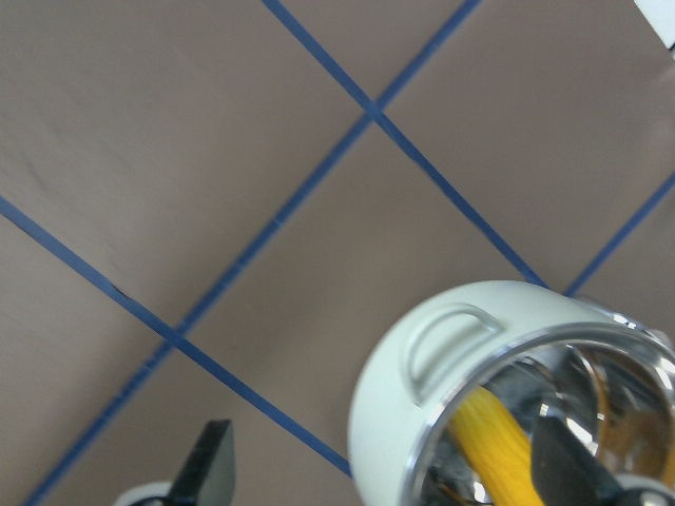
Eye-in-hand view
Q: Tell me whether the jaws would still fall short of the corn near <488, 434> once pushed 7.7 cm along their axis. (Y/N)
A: Y
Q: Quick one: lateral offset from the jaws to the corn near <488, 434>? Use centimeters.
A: Right: 9.5 cm
